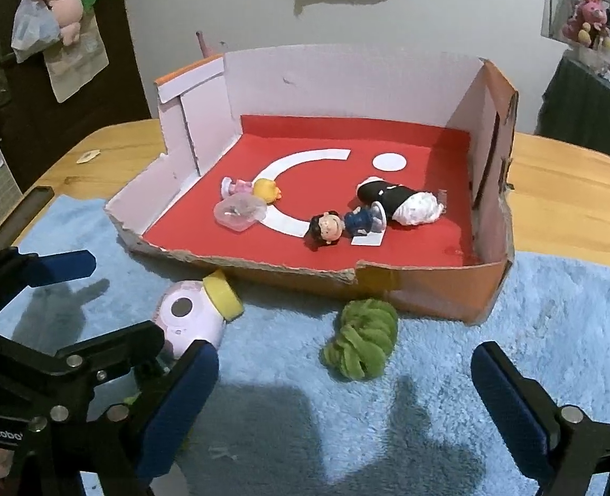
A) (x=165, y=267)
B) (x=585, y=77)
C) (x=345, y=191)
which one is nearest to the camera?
(x=165, y=267)

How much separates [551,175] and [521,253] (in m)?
0.158

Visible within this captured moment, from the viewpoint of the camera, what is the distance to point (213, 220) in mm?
257

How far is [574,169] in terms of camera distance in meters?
0.278

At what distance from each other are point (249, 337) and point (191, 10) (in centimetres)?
142.0

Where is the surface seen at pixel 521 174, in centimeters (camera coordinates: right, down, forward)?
(22.0, -7.8, 27.7)

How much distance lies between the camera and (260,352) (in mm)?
174

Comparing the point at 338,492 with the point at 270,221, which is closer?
the point at 338,492

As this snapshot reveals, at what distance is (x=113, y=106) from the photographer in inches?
48.48

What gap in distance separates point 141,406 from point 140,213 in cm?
22.1

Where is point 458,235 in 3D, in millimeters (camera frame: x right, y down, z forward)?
(106, -9, 208)

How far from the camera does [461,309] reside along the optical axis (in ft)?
0.514

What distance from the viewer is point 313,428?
5.51 inches

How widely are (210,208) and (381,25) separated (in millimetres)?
1024

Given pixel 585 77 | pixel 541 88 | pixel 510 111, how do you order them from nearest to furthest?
pixel 510 111 < pixel 585 77 < pixel 541 88

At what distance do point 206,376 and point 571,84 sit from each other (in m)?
1.173

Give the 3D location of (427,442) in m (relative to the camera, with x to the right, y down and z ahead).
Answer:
(0.055, 0.092, 0.125)

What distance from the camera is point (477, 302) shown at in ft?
0.487

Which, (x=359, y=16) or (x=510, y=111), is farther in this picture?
(x=359, y=16)

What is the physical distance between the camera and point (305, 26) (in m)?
0.989

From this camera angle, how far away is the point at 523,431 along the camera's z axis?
0.060m

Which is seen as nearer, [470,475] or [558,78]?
[470,475]

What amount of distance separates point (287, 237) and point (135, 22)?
1596mm
